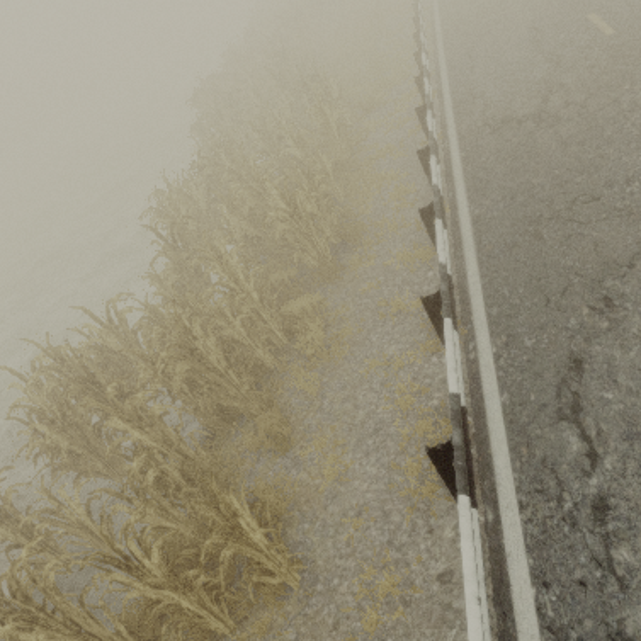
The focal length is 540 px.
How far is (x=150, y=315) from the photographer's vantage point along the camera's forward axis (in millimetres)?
9602

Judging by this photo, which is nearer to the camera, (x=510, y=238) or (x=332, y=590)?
(x=332, y=590)

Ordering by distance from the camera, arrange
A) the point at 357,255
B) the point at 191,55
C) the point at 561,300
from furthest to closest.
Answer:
the point at 191,55
the point at 357,255
the point at 561,300

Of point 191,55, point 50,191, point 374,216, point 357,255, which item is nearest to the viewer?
point 357,255

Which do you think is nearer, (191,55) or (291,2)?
(291,2)

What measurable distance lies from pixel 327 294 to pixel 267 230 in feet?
7.85

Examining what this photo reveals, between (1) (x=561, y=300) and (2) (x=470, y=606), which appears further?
(1) (x=561, y=300)

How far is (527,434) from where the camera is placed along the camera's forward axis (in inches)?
213

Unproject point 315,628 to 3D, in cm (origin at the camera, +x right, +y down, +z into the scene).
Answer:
(-3, 274, 534)

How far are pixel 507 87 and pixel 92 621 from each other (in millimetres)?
11452

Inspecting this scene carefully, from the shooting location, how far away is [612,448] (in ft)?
16.0

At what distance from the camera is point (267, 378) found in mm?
8290

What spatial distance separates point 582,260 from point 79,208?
2216 cm

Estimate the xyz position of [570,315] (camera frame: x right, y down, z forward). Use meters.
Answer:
(2.84, -0.09, 6.10)

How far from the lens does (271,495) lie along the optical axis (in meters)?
5.97

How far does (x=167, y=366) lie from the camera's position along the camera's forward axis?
7216 millimetres

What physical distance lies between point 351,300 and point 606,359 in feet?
13.3

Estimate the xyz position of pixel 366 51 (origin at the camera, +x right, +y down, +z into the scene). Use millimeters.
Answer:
(1693, -9839, 18696)

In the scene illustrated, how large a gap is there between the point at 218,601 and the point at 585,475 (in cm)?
386

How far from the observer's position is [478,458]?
563 cm

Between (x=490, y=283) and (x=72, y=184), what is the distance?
26.6 metres
